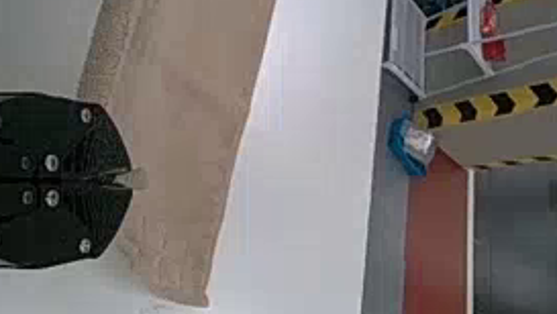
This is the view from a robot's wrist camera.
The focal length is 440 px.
Depth to pixel <235, 219>, please. [m]
Answer: Looks like 0.475 meters.
How far from the camera would you say pixel <470, 208> is (m)?
Answer: I'd estimate 3.074 meters.
Distance, pixel <235, 219> to pixel <229, 15> (m)?
Answer: I'd say 0.226 meters.
how far away is pixel <498, 62> from the camera in this shot
[m]
Answer: It's about 2.299 meters away.
What's the distance from my viewpoint to pixel <539, 196> (m)?
Answer: Roughly 4.491 meters from the viewpoint.
From the camera, how far is pixel <260, 13> (m)?
Answer: Estimated at 0.538 meters.
Distance of pixel <325, 298> from the lens (m)?
Answer: 0.560 meters from the camera.
